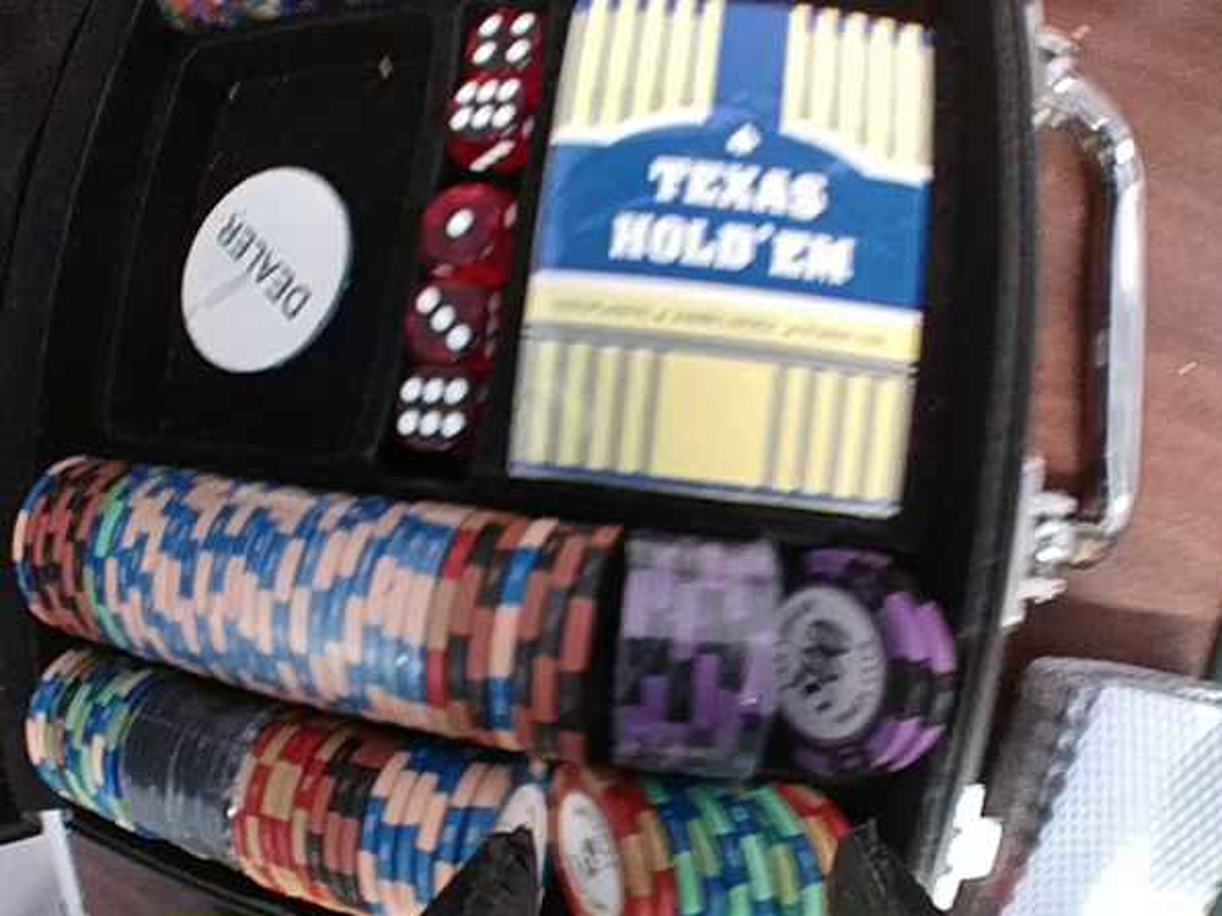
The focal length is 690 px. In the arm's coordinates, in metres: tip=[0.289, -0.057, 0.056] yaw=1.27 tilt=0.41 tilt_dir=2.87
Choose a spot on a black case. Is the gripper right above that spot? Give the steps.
Black case: at (130, 169)
Where the gripper would land: (684, 853)
Gap right in the picture ≈ -0.125 m
Gap up in the picture ≈ 0.131 m
Picture right, in the arm's axes = (cos(yaw), sin(yaw)) = (cos(1.27), sin(1.27)) = (0.296, 0.955)
Picture up, in the arm's axes = (-sin(yaw), cos(yaw)) = (-0.955, 0.296)
Move = gap right × picture right + gap up × picture up = -0.125 × (0.296, 0.955) + 0.131 × (-0.955, 0.296) = (-0.162, -0.081) m
New position = tip + move = (0.289, -0.057) + (-0.162, -0.081) = (0.127, -0.138) m
Length of the move = √((-0.162)² + (-0.081)²) = 0.181 m
Lined up (within 0.02 m)? 0.181 ≥ 0.02, so no
